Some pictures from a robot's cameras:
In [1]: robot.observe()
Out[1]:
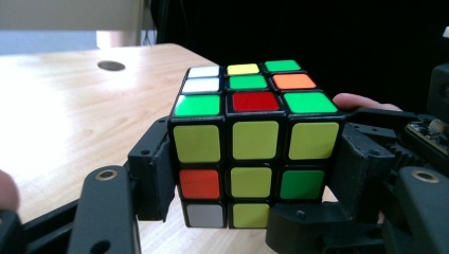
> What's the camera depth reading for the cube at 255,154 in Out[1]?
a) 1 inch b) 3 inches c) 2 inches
b
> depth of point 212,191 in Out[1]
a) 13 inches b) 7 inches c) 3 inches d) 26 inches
c
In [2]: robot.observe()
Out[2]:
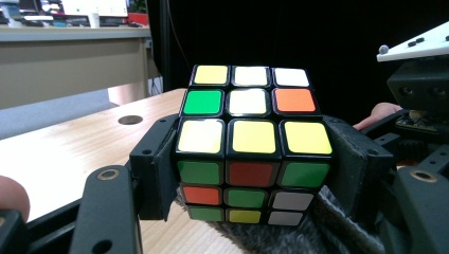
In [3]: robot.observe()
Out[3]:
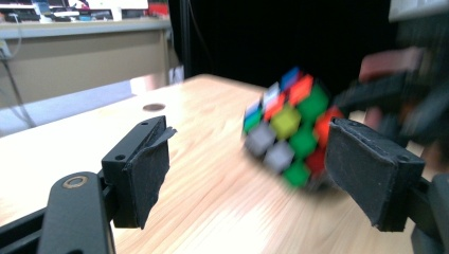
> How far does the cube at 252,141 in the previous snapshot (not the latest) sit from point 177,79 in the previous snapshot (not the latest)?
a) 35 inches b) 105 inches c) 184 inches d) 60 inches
d
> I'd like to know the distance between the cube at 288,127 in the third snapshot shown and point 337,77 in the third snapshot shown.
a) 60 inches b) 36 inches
b
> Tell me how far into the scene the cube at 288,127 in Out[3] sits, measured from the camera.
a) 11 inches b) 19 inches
a
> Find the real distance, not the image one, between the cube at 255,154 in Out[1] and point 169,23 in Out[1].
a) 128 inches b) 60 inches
b
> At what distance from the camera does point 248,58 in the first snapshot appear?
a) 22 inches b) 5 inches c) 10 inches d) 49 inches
d
